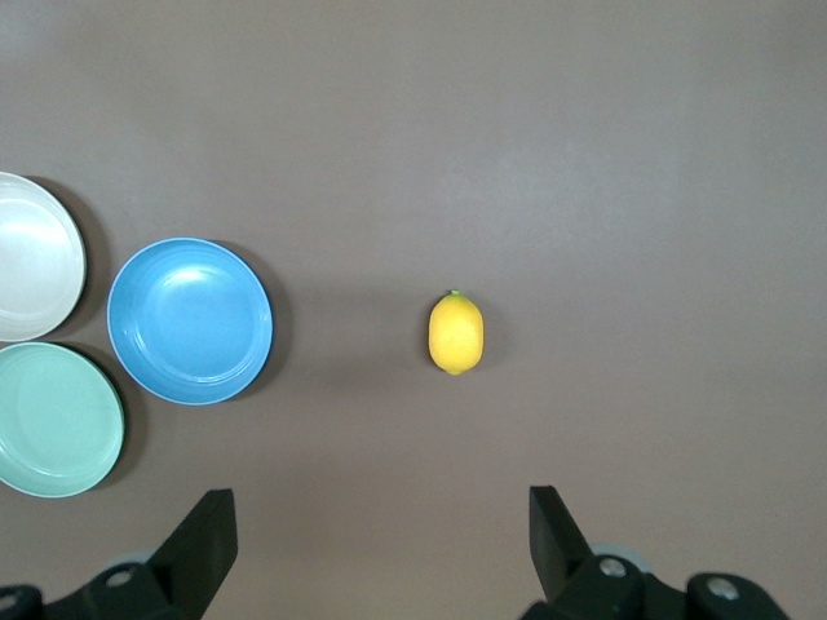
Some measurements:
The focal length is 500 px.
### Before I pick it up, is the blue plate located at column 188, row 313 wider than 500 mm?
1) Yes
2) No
2

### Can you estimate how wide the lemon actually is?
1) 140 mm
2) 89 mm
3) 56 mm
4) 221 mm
3

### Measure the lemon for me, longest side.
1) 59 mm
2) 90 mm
2

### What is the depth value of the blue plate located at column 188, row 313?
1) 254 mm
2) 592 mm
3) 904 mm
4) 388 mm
2

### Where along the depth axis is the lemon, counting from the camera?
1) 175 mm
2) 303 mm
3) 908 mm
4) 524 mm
4

